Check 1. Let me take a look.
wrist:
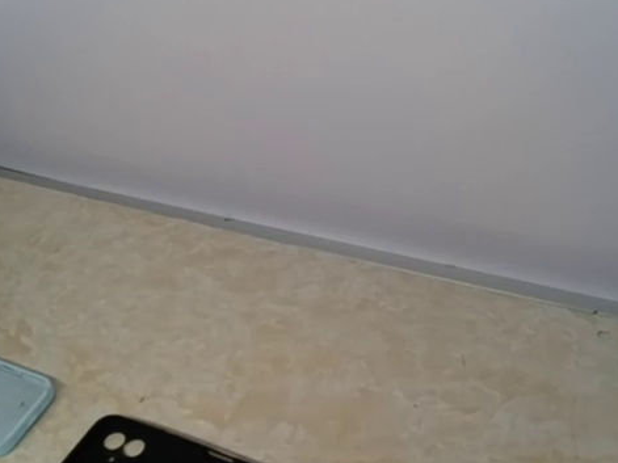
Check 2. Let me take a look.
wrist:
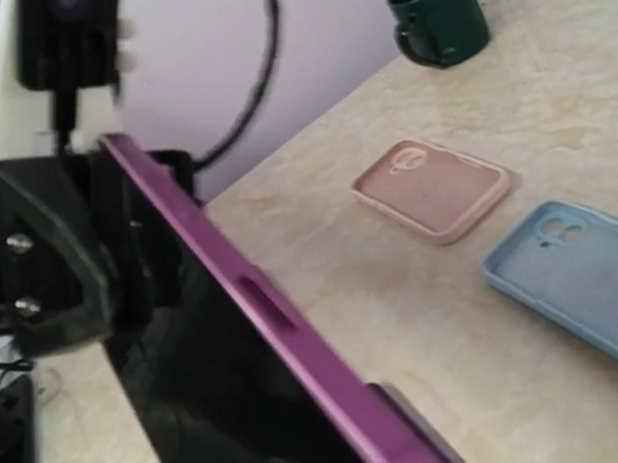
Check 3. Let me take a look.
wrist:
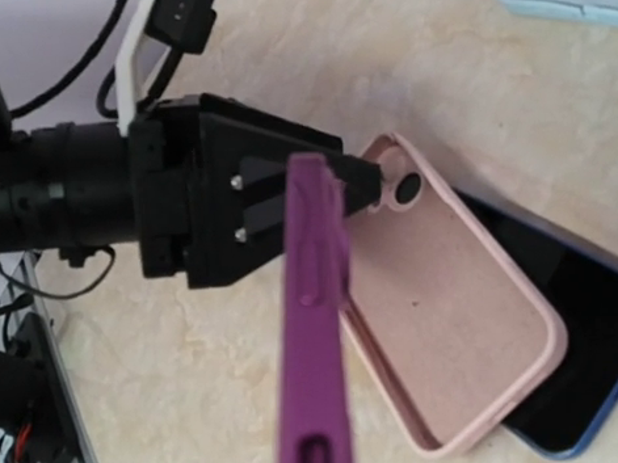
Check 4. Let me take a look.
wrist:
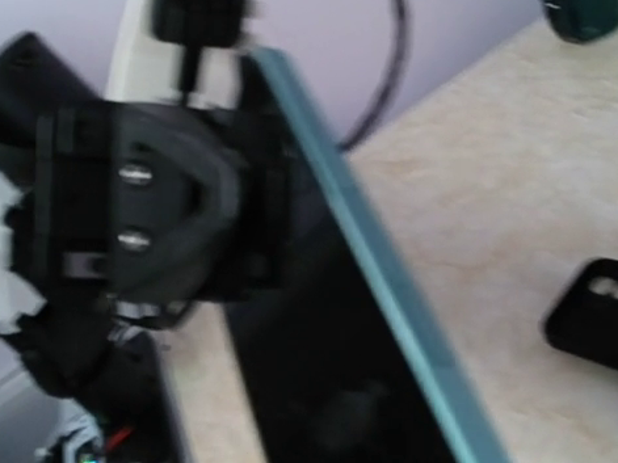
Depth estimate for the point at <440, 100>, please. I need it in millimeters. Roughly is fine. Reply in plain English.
The camera depth at the point at <440, 100> is 745 mm.
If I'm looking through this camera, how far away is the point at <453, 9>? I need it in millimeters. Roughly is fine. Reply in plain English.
The distance between the lens and the point at <453, 9> is 771 mm.
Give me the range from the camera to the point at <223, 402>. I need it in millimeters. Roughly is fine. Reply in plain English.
Along the camera's viewing axis, the point at <223, 402> is 549 mm out.
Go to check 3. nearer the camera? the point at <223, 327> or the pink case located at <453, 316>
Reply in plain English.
Looking at the point at <223, 327> and the pink case located at <453, 316>, what sits nearer the lens is the pink case located at <453, 316>.
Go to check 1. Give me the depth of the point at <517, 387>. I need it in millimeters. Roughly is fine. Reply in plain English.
The image puts the point at <517, 387> at a depth of 476 mm.
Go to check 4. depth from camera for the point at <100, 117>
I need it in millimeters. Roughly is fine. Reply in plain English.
As far as I can tell, the point at <100, 117> is 220 mm from the camera.
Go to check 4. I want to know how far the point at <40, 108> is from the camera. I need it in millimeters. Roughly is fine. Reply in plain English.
The point at <40, 108> is at a depth of 285 mm.
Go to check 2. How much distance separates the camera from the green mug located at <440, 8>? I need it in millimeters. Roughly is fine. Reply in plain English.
Seen from the camera, the green mug located at <440, 8> lies at a depth of 645 mm.
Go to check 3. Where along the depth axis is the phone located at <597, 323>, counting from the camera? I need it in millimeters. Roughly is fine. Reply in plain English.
The depth of the phone located at <597, 323> is 228 mm.
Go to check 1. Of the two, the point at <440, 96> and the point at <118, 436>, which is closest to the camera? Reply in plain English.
Comparing how far the point at <440, 96> and the point at <118, 436> are from the camera, the nearer is the point at <118, 436>.
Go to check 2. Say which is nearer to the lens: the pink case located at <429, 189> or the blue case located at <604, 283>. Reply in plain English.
Between the blue case located at <604, 283> and the pink case located at <429, 189>, the nearer to the camera turns out to be the blue case.
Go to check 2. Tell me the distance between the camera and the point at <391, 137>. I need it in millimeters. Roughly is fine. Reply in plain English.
Seen from the camera, the point at <391, 137> lies at a depth of 646 mm.
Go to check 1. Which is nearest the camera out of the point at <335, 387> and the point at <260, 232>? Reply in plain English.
Comparing the point at <335, 387> with the point at <260, 232>, the nearer to the camera is the point at <335, 387>.
